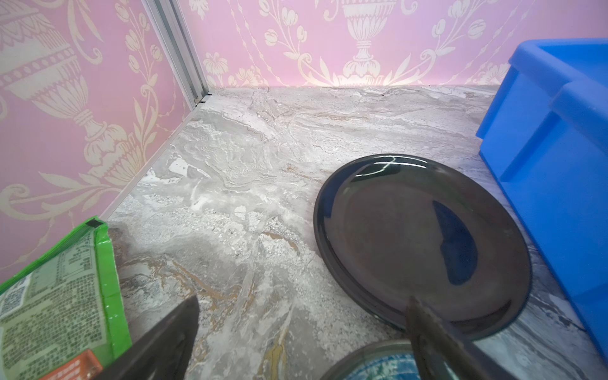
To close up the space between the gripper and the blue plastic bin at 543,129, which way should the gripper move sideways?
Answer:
right
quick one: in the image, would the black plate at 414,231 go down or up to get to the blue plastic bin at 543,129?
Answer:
up
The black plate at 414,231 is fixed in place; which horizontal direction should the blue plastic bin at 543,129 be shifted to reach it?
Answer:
left
